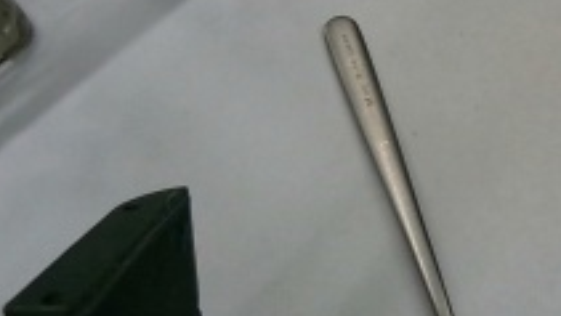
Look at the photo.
The surface at (317, 285) has a depth from the camera of 17.5 cm.
In this image, the depth of the surface at (46, 306) is roughly 6.8 cm.
Of the surface at (232, 17) and the surface at (338, 227), the one farther from the camera is the surface at (232, 17).
The range from the camera to the surface at (232, 99) is 20.1 cm.
